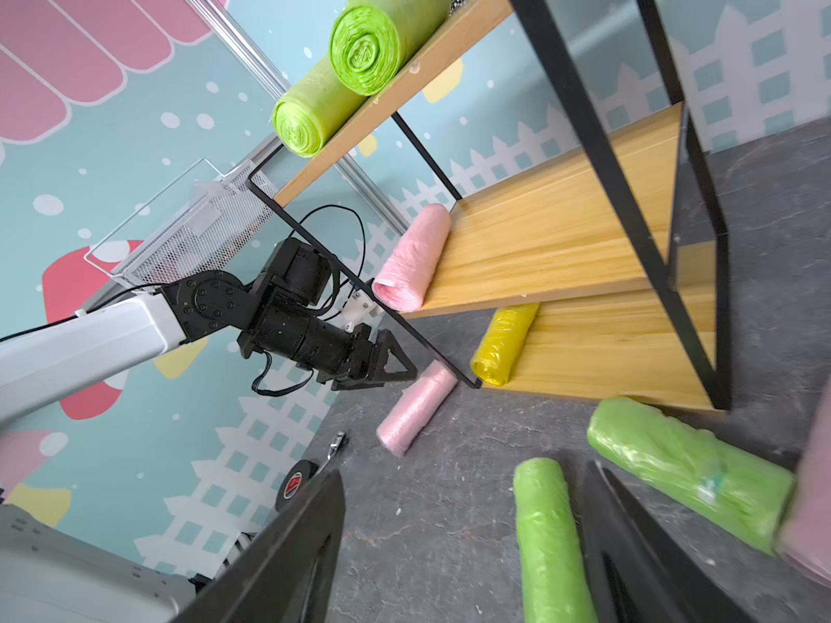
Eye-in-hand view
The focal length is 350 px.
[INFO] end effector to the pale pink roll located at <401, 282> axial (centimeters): 28
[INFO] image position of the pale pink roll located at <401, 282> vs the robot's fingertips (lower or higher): higher
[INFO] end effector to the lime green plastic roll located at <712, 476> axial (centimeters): 11
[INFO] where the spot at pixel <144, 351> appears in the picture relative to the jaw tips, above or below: above
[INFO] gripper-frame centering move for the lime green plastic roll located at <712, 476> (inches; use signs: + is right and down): 7, 5
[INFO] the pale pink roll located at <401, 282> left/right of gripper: left
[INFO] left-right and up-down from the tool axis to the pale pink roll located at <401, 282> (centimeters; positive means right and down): -6, 6
